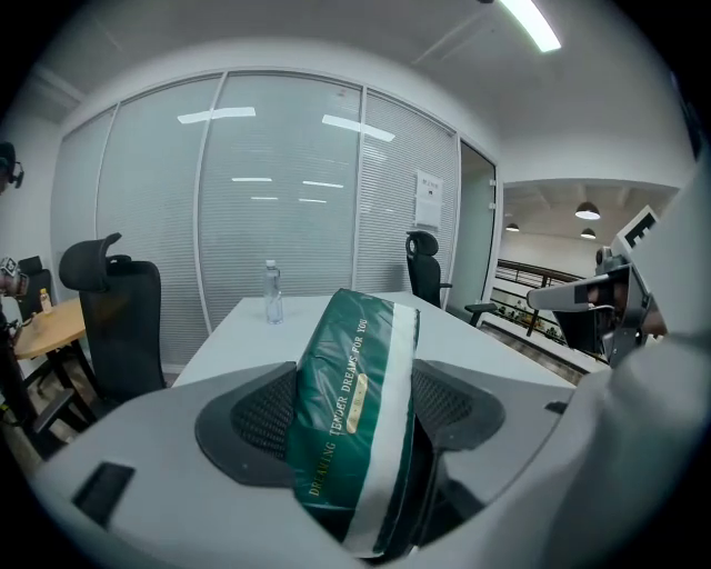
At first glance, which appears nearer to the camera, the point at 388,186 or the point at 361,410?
the point at 361,410

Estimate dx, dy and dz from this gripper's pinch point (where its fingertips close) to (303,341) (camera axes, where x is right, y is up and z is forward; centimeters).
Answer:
(-16.1, -13.1, 38.5)

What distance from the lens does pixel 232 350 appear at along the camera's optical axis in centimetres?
40.1

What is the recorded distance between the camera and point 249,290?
1019 millimetres

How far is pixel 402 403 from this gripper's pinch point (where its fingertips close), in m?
0.041

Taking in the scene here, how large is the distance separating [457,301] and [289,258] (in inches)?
82.38

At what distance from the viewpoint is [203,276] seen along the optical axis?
88.5cm

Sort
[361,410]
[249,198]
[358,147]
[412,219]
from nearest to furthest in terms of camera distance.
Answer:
[361,410] < [249,198] < [358,147] < [412,219]

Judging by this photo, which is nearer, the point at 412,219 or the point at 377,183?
the point at 377,183

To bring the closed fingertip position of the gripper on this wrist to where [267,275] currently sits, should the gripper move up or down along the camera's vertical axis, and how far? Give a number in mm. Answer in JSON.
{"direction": "up", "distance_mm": 80}

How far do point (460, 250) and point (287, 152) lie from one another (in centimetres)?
201.2

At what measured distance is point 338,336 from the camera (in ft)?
0.319

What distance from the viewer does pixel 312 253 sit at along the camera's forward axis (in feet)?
3.660

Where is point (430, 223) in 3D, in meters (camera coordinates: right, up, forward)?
(0.705, 0.536, 1.403)

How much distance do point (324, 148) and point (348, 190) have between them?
342 millimetres

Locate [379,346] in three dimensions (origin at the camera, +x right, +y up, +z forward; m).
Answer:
(0.015, -0.038, 0.095)

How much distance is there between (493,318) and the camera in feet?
7.413

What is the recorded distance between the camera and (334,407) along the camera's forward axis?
6.9 cm

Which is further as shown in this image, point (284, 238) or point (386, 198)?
point (386, 198)

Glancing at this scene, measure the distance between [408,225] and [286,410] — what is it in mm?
1459

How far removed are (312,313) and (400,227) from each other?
3.336 ft

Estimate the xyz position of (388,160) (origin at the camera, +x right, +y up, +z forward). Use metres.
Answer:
(0.276, 0.961, 1.132)

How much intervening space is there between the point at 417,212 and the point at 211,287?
5.472 feet

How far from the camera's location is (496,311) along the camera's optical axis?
2273 mm

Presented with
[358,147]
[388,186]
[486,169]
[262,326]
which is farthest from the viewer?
[486,169]

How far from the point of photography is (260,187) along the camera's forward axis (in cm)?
89.2

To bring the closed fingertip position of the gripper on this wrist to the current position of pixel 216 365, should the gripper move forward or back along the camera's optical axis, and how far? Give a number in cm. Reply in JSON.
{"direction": "forward", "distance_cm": 22.3}
